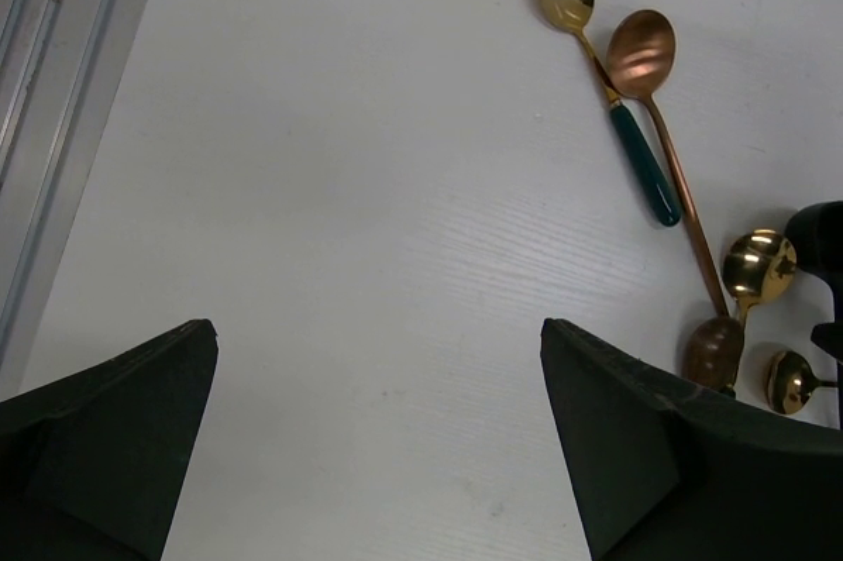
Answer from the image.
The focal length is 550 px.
How far must the arm move sideways so the gripper is aligned with the gold spoon at pixel (643,44)?
a. 6 inches left
b. 6 inches right
-> b
Distance from the jaw tips to the gold spoon at pixel (643,44) along the approach axis?
a. 5 inches
b. 9 inches
c. 2 inches
d. 3 inches
-> b
